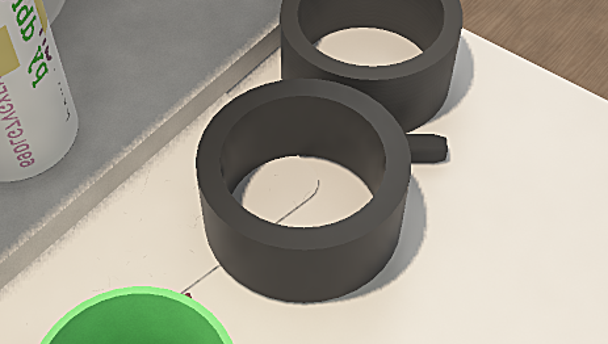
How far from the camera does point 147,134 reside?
45.7 cm

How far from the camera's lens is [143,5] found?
51.5 centimetres

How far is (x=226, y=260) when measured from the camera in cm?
41.8

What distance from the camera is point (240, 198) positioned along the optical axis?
17.89 inches

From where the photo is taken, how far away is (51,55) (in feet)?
1.323

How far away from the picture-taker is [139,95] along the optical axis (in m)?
0.473

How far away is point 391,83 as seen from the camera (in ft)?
1.460

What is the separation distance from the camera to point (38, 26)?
0.384 metres
